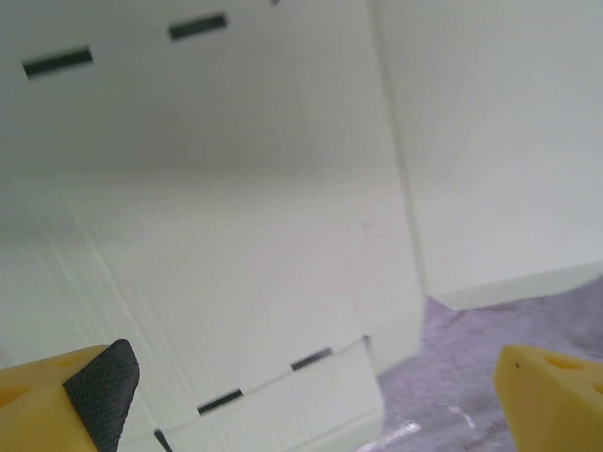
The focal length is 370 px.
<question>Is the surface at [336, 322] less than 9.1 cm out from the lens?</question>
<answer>no</answer>
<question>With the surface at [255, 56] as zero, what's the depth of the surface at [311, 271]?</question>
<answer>Around 2.9 cm deeper.</answer>
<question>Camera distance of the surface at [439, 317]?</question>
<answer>25.7 cm or so.</answer>
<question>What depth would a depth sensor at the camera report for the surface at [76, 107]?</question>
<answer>14.6 cm, roughly.</answer>
